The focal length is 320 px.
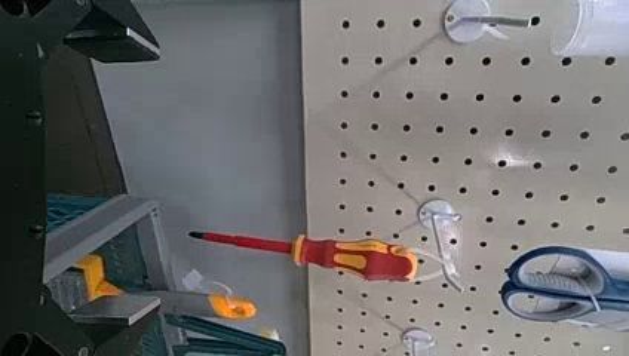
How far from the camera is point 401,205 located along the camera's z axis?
32.5 cm

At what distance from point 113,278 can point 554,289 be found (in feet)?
1.211

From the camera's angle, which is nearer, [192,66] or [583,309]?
[583,309]

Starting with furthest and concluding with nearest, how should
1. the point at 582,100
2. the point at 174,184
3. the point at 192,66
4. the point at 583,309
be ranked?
the point at 174,184 → the point at 192,66 → the point at 582,100 → the point at 583,309

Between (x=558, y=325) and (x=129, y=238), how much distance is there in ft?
1.453

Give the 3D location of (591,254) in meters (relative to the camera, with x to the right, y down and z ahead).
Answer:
(0.189, 0.050, 0.220)

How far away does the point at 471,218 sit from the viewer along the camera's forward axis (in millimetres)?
316

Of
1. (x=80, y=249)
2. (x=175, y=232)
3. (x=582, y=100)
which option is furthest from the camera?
(x=175, y=232)

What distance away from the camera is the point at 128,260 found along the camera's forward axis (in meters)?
0.291

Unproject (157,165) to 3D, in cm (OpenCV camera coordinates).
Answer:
(-20.0, -2.1, 40.6)

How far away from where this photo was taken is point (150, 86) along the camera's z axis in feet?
1.190

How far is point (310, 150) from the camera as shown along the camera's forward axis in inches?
12.69

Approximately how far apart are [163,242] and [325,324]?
0.236 meters

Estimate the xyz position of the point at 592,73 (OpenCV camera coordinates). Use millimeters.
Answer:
(214, -84, 248)

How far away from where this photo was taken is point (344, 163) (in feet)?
1.052

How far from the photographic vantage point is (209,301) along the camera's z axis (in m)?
0.287

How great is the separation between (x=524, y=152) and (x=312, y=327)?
320 mm

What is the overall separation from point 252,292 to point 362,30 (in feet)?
1.208

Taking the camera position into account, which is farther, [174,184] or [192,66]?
[174,184]

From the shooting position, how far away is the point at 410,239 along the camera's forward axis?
33.9 centimetres

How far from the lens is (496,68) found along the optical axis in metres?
0.260

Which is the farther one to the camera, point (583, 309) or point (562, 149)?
point (562, 149)

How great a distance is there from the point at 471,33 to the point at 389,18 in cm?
6.5
